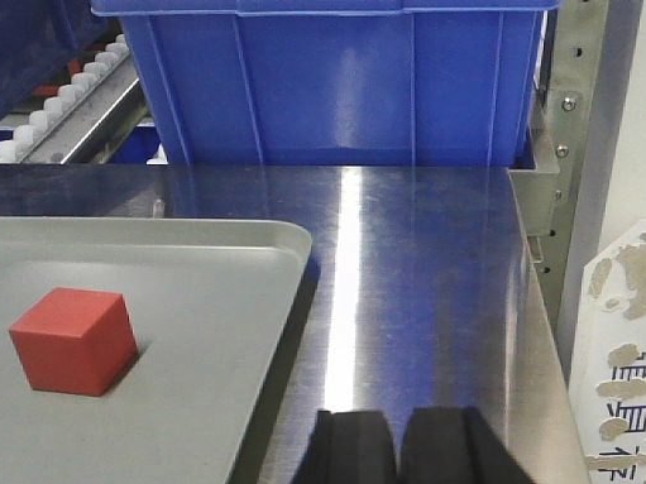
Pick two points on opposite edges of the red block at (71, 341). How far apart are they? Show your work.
Real size ≈ 4.7 cm
Edges: (68, 392), (76, 290)
Size in the image = √((76 − 68)² + (392 − 290)²) = 102 px
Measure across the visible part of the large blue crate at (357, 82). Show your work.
Real size ≈ 31.0 cm
Edges: (143, 82), (532, 82)
Size in the image = 532 − 143 = 389 px
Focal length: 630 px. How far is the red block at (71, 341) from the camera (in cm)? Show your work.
Distance = focal length × real size / size in the image = 630 × 4.7 / 102 = 29.0 cm
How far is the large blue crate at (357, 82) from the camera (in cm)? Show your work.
Distance = focal length × real size / size in the image = 630 × 31.0 / 389 = 50.2 cm
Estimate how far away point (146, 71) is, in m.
0.502
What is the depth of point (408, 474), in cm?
9.4
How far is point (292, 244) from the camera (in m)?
0.393
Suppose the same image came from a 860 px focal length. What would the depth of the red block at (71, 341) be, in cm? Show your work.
Distance = focal length × real size / size in the image = 860 × 4.7 / 102 = 39.6 cm
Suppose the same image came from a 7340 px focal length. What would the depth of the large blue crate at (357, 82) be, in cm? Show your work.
Distance = focal length × real size / size in the image = 7340 × 31.0 / 389 = 584.9 cm
